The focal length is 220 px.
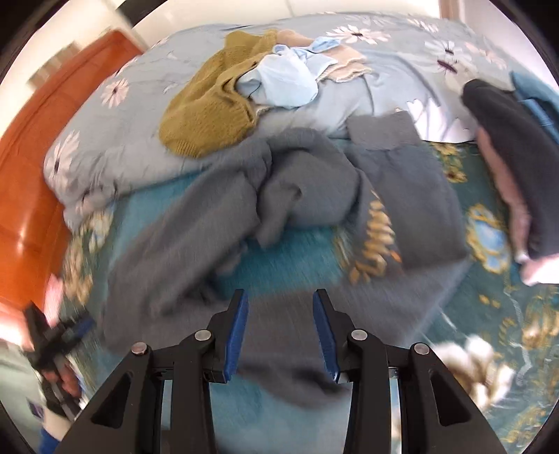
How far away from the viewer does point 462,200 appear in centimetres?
19.5

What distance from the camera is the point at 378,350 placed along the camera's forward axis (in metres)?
0.065

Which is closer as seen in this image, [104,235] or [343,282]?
[343,282]

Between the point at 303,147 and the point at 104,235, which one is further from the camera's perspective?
the point at 104,235

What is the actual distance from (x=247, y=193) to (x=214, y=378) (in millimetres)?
192

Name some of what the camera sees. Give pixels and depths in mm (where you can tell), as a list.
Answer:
- pale quilt [115, 147]: 414 mm
- headboard [31, 164]
- grey sweatshirt [217, 224]

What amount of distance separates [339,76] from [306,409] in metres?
0.458

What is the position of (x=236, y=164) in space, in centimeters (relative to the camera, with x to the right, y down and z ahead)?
(-4.7, -8.2, 22.3)

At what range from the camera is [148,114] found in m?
0.562

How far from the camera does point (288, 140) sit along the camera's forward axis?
8.83 inches

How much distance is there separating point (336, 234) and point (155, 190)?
39.0cm

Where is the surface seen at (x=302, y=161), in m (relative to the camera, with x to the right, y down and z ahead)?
(0.026, -0.086, 0.228)

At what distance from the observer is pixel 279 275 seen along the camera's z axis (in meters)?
0.241

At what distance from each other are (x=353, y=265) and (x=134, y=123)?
2.607ft

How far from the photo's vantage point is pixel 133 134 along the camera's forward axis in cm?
53.4

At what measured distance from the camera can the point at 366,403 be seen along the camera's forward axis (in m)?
0.044

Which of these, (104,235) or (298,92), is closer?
(298,92)

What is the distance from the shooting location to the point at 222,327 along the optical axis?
0.082 metres
